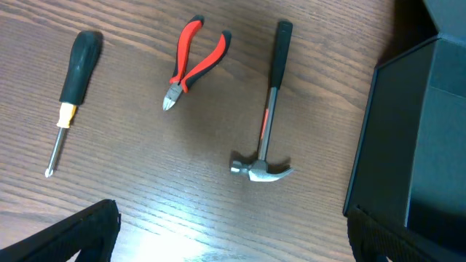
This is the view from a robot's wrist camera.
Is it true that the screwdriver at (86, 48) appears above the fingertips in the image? yes
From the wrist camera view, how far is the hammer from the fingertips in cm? 15.1cm
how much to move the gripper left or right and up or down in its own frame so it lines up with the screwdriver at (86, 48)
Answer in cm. left 14.8cm, then up 4.3cm
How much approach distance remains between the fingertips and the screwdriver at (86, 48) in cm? 17.5cm
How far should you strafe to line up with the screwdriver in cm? left 14.8cm
